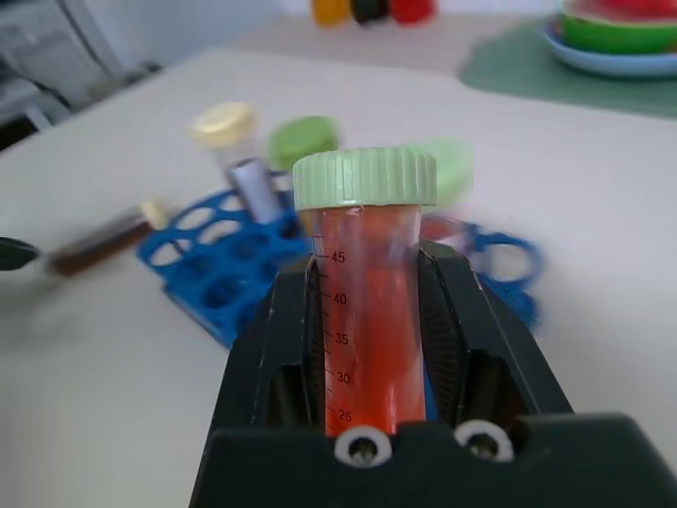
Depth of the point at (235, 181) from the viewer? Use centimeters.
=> ~26.2 centimeters
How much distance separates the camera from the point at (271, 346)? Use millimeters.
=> ~70 millimeters
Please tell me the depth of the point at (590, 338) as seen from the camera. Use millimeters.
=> ~219 millimeters
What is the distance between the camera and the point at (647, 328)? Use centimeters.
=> ~21.6 centimeters
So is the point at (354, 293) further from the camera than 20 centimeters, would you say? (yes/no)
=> no
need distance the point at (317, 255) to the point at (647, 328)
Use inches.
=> ~8.0 inches
